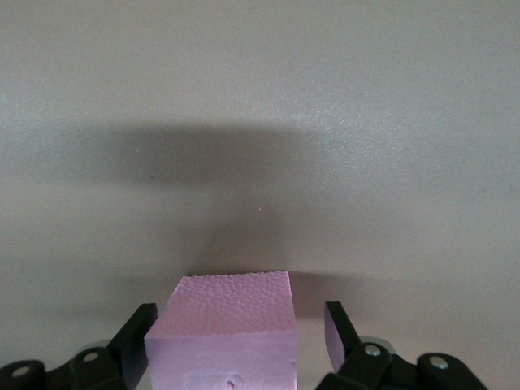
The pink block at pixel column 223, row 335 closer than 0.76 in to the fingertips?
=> No.
